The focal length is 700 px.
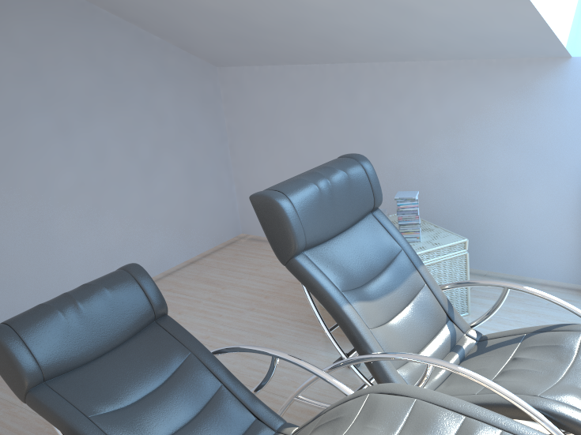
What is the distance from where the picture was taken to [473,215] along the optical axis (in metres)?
4.81

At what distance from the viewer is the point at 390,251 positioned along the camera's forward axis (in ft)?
10.9

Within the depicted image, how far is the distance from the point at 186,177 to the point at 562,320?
3.08 meters

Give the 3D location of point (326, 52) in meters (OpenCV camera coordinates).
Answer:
(0.26, -1.15, 4.91)

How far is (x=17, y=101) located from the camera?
4529 mm

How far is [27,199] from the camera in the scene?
4.64 meters

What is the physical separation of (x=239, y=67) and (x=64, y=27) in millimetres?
1449

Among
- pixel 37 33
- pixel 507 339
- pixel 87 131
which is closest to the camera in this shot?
pixel 507 339

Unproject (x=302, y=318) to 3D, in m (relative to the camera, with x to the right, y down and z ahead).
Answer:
(0.08, 0.67, 4.60)

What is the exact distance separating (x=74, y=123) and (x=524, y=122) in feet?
9.77

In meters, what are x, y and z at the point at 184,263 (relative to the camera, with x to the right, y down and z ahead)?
(-0.86, 0.38, 5.79)

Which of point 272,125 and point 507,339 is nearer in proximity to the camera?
point 507,339

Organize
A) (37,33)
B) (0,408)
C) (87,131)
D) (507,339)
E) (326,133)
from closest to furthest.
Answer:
(507,339) → (0,408) → (37,33) → (87,131) → (326,133)

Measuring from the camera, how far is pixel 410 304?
3239 millimetres

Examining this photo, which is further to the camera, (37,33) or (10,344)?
(37,33)

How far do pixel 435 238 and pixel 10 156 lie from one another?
272 cm

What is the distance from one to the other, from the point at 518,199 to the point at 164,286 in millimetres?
2697

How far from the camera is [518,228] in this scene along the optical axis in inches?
182

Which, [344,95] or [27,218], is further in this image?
[344,95]

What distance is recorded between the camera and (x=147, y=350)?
117 inches

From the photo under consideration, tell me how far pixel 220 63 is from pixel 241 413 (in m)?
3.55

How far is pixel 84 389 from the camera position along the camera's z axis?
273 cm

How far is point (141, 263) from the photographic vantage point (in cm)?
543
